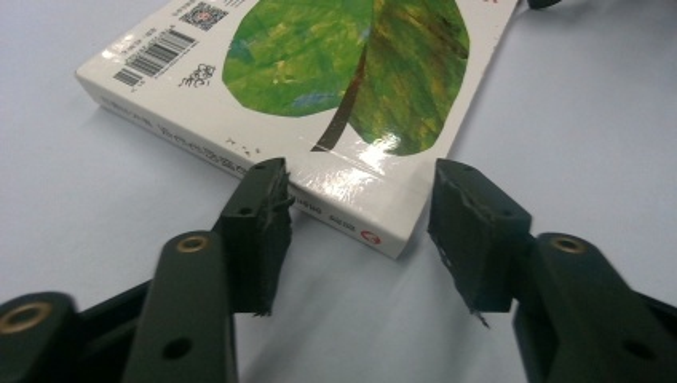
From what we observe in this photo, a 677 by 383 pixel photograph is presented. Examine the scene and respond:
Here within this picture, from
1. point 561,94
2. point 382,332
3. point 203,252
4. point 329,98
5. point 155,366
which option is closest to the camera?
point 155,366

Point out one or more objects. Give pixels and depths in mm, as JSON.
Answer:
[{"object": "large painted green leaf", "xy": [344, 55], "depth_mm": 133}, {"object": "barcode", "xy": [155, 55], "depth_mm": 128}]

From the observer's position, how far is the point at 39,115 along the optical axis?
132mm

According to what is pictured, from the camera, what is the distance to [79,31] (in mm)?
155

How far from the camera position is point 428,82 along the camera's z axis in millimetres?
129

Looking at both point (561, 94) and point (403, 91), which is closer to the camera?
point (403, 91)

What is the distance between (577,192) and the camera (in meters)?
0.123

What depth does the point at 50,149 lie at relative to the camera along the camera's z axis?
0.125 m

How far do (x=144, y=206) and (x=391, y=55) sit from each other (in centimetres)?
10.6

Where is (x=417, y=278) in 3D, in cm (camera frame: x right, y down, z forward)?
(2.5, 2.7, 10.7)

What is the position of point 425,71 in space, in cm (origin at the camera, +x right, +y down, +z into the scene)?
(3.4, -4.6, 13.2)

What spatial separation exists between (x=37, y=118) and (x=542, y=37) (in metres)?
0.219

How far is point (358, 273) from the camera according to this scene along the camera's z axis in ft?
0.350

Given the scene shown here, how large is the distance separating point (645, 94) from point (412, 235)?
0.127 metres

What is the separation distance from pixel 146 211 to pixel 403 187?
84mm

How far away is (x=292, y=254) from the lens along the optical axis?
109 millimetres

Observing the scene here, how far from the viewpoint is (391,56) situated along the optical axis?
134 millimetres

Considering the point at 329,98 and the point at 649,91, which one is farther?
the point at 649,91
